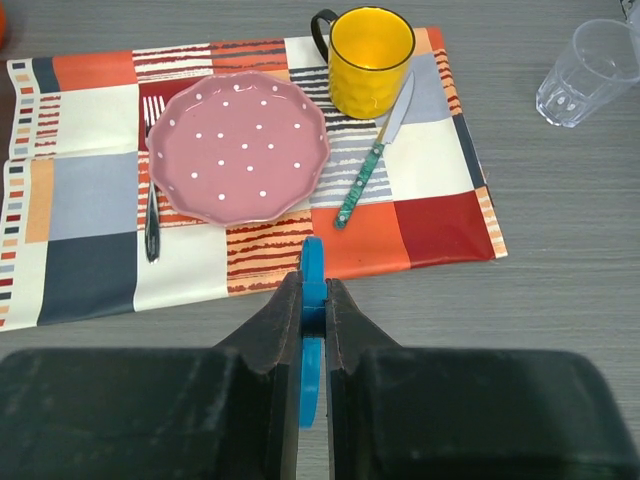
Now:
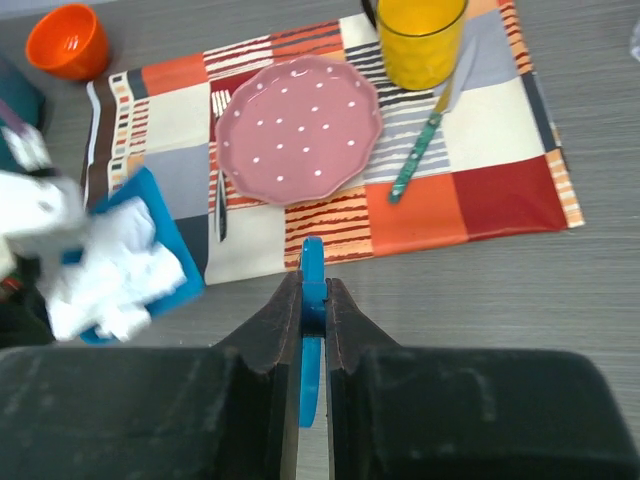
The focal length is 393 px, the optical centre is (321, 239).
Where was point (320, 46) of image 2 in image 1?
[264, 63]
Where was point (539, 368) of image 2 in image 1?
on the gripper
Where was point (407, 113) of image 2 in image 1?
[351, 140]
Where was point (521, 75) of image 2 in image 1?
[453, 116]
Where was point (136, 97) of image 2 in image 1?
[43, 90]
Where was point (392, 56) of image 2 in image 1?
[341, 84]
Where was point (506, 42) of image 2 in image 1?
[440, 84]
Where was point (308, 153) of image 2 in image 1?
[252, 172]
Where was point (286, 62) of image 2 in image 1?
[228, 75]
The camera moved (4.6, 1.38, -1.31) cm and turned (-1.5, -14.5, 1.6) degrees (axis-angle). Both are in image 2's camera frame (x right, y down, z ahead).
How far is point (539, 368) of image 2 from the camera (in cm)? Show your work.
Same point in image 1: it moves with the camera, so can't triangulate
Depth by eye: about 3.3 cm
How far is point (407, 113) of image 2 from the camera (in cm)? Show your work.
Same point in image 1: (351, 140)
Lens distortion: small
With the camera's turn undone = (351, 140) rotated by (1.5, 14.5, -1.6) degrees = (453, 121)
Parallax in x = 453 - 407 = 46 px
Pixels from centre = 453 - 321 = 132 px
Depth = (focal length * move right - pixels from centre * move ahead) / parallax = (393 * 4.6 - 132 * (-1.31)) / 46 = (1807.8 - (-172.92)) / 46 = 1980.72 / 46 = 43.1 cm
